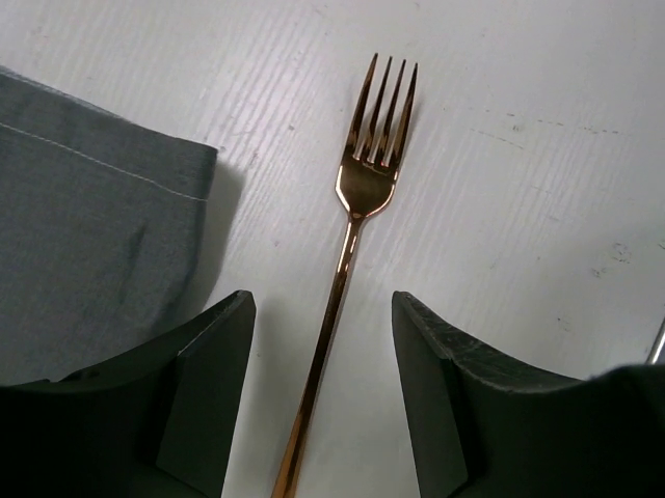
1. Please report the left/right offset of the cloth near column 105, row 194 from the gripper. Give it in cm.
left 8.7 centimeters
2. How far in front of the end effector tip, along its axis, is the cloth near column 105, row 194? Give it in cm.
~4.1 centimeters
